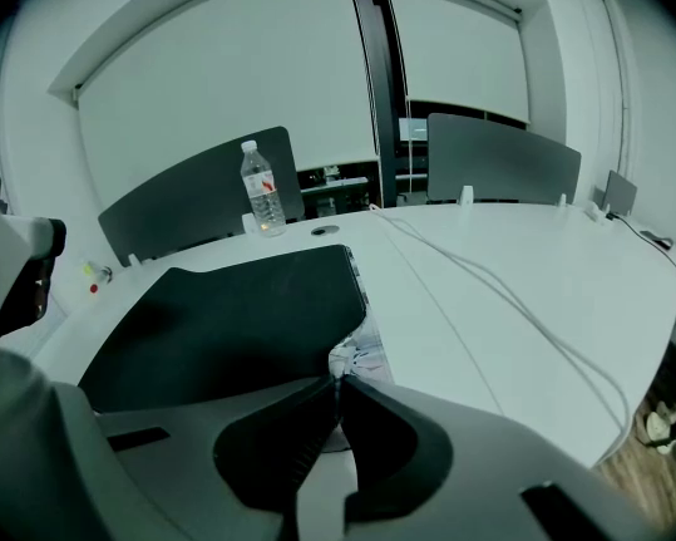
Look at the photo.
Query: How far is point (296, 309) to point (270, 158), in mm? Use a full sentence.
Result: Measured point to point, point (296, 309) and point (270, 158) are 404 millimeters apart.
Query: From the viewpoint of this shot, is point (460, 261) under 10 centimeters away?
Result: no
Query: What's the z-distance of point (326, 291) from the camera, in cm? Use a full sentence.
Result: Point (326, 291) sits 23.5 centimeters from the camera.
